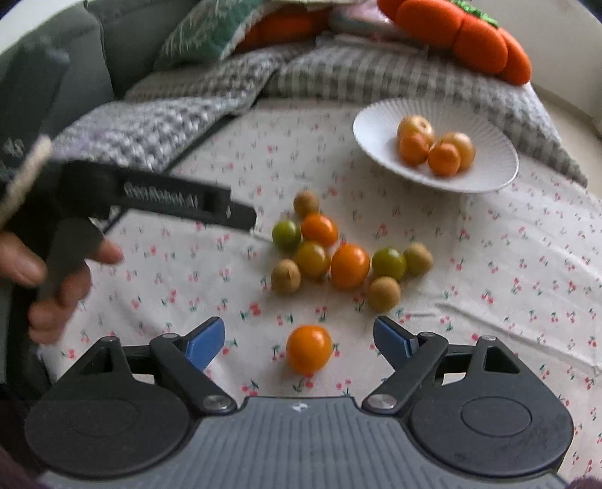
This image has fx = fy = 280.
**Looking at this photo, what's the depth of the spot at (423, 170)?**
It's roughly 0.29 metres from the lens.

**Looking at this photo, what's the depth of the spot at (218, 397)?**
It's roughly 0.06 metres from the lens.

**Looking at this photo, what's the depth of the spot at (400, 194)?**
It's roughly 0.29 metres from the lens.

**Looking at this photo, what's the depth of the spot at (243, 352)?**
It's roughly 0.22 metres from the lens.

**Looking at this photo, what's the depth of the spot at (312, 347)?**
It's roughly 0.19 metres from the lens.

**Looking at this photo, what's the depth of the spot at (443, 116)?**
It's roughly 0.33 metres from the lens.

